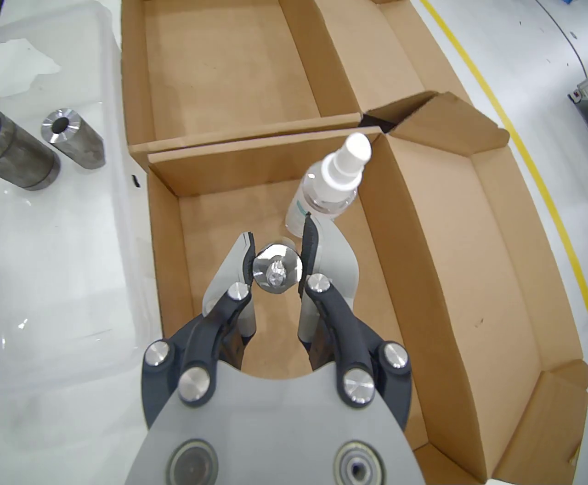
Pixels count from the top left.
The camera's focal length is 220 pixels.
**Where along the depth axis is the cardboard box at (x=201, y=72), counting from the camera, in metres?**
0.278 meters

